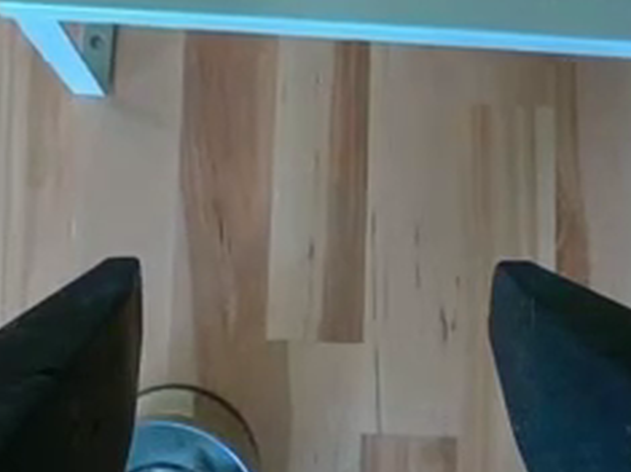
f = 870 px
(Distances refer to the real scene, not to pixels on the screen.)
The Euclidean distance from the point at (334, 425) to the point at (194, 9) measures 220 mm.
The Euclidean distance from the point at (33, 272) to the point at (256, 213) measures 107 mm.
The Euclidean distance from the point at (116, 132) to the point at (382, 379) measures 168 mm.
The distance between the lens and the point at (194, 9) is 253 mm.
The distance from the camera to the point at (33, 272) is 395 mm.
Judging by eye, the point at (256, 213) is 406 mm from the camera.
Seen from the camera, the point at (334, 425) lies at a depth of 405 mm.
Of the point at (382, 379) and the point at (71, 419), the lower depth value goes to the point at (71, 419).
